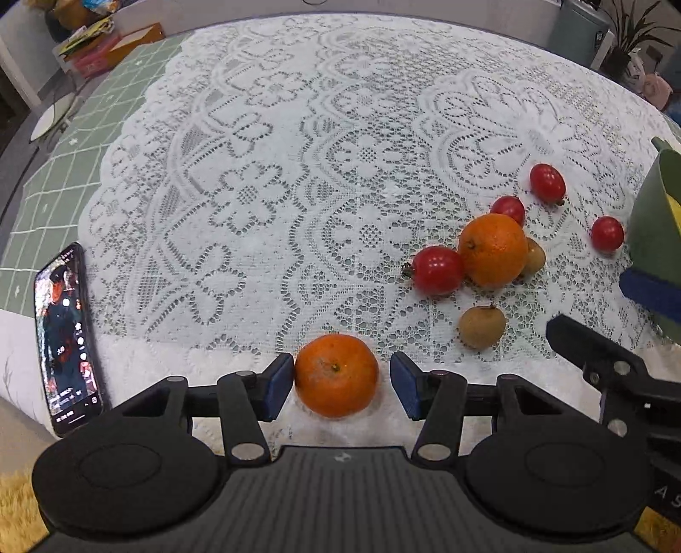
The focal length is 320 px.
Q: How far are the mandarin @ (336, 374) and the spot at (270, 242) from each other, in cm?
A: 11.0
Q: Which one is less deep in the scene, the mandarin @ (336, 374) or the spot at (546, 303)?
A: mandarin @ (336, 374)
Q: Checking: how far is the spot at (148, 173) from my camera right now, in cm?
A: 24.1
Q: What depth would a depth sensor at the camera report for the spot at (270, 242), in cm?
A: 21.1
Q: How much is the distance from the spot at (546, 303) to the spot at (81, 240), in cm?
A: 39.2
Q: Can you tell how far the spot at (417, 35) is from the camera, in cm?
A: 32.1
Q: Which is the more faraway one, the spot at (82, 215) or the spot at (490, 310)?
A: spot at (82, 215)
